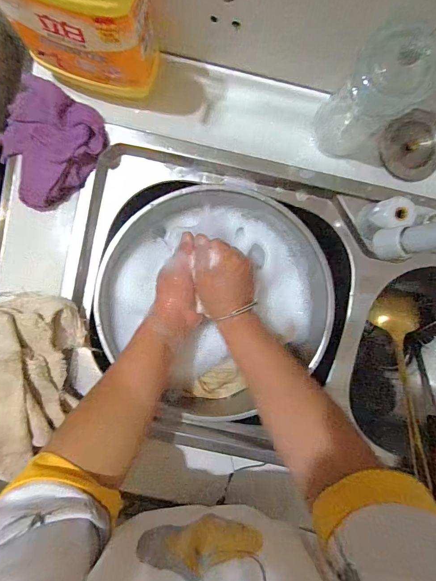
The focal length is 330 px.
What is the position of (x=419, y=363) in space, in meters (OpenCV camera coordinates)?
(0.330, 0.121, 0.562)

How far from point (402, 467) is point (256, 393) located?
29.1cm

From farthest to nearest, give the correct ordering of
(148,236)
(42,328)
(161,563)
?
(148,236)
(42,328)
(161,563)

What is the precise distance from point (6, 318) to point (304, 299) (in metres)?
0.418

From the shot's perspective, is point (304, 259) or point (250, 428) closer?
point (250, 428)

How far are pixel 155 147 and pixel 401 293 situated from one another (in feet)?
1.566

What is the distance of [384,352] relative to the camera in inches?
23.44

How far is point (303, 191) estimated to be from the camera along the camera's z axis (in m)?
0.466

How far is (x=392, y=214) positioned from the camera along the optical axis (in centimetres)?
38.9

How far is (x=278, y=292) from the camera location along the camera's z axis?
525mm

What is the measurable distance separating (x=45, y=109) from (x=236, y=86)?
241 millimetres

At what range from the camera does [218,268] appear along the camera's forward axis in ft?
1.335

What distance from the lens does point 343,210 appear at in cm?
46.7

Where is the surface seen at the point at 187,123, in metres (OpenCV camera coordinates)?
(-0.042, -0.222, 0.453)

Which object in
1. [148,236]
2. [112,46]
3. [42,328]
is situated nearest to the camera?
[112,46]

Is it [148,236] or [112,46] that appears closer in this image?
[112,46]

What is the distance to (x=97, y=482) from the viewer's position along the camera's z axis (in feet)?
0.941

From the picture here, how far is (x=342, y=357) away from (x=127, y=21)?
45.3 cm

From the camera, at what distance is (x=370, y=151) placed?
45.1 cm

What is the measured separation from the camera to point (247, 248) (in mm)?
527

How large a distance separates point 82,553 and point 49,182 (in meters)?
0.386

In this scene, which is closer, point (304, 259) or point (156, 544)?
point (156, 544)

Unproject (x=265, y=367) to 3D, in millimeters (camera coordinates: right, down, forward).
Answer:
(54, 88, 379)
